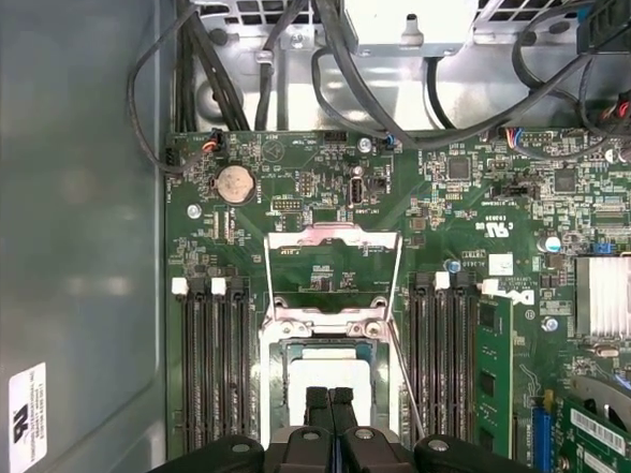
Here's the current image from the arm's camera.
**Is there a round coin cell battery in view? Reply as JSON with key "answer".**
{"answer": "yes"}

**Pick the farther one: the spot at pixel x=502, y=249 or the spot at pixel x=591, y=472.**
The spot at pixel x=502, y=249.

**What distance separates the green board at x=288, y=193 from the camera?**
23.5 cm.

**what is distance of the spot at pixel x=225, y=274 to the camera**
23.3 cm.

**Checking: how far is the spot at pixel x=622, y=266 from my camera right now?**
22.7 cm.

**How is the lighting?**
The scene is brightly lit, with some overexposed white and shiny metal areas.

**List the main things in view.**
motherboard, memory slots, memory module, coin cell battery, cables, heatsink, metal case, label, gripper

